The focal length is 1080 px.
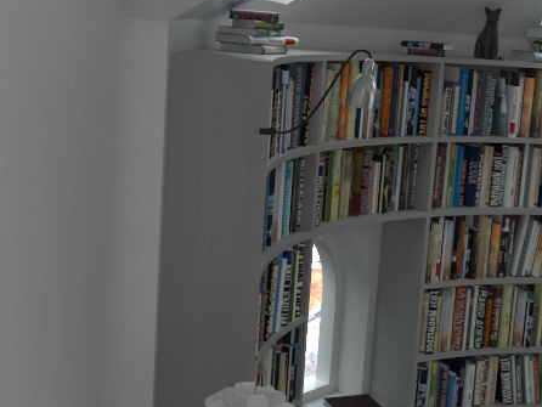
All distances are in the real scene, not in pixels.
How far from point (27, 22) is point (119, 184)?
6.30 feet

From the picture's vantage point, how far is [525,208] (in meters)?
5.66

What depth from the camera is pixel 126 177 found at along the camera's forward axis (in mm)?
3452

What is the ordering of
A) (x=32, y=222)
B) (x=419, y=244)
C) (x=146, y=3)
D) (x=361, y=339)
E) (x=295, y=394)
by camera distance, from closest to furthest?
(x=32, y=222), (x=146, y=3), (x=295, y=394), (x=419, y=244), (x=361, y=339)

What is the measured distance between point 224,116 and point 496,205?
2381 millimetres

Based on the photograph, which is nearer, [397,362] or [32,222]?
[32,222]

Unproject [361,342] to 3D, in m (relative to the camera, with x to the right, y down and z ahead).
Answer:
(0.49, 0.75, 5.79)

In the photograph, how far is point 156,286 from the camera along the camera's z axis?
353cm

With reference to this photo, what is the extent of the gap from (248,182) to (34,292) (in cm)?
209

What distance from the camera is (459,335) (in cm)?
566

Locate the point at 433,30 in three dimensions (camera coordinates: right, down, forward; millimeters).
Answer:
(849, -904, 5602)

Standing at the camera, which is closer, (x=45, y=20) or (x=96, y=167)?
(x=45, y=20)

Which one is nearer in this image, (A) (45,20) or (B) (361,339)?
(A) (45,20)

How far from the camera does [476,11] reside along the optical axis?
5480 millimetres

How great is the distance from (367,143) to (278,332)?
3.40 ft

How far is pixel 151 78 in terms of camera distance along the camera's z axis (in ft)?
11.2

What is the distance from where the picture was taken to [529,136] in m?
5.59

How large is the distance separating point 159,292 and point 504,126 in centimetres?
245

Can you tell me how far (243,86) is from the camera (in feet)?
12.1

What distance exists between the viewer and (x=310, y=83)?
4574mm

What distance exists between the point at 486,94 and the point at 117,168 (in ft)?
8.87

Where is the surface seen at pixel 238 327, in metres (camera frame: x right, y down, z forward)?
(-0.11, 0.44, 3.84)

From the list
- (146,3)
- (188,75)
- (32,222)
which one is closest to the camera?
(32,222)
